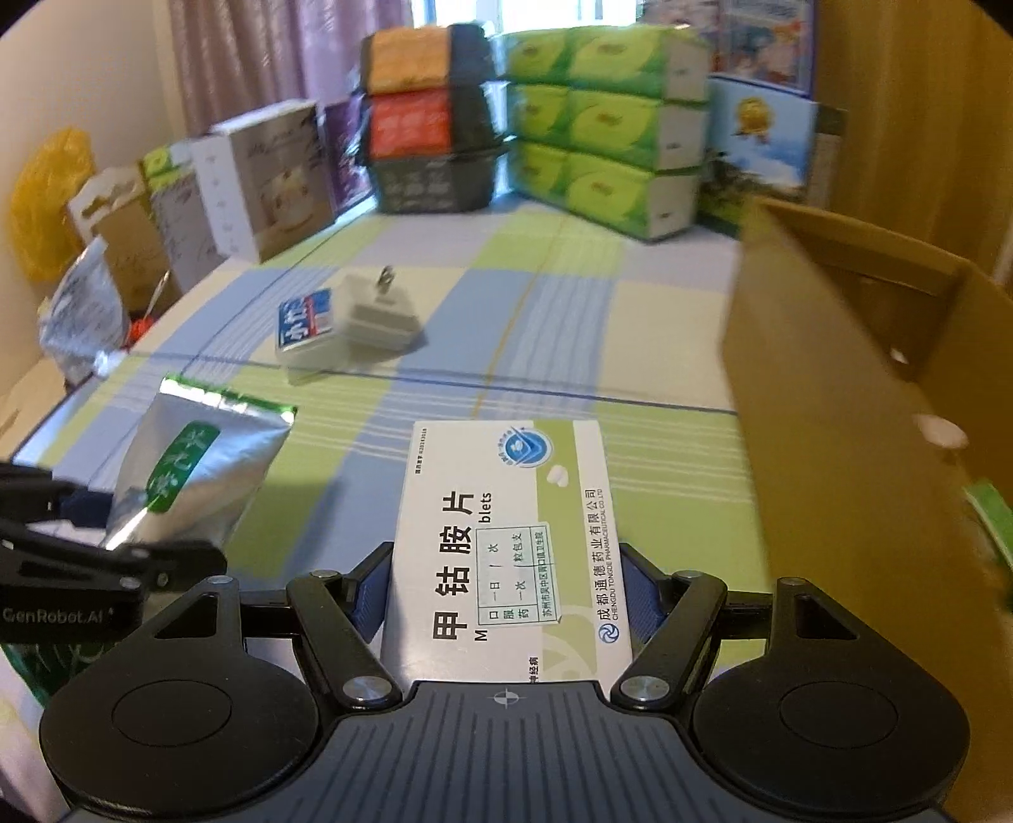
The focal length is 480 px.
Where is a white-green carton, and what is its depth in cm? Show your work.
Pixel: (508, 570)
Edges: (394, 552), (619, 558)
Apparent size = sqrt((619 - 394)**2 + (558 - 552)**2) = 225 px
Physical size ~ 6.3 cm
Distance = focal length * physical size / apparent size = 480 * 6.3 / 225 = 13.4 cm
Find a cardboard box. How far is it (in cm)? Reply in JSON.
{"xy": [261, 169], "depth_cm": 44.9}
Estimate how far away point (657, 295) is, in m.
0.403
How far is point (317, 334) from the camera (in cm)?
33.3
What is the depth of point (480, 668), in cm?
10.8
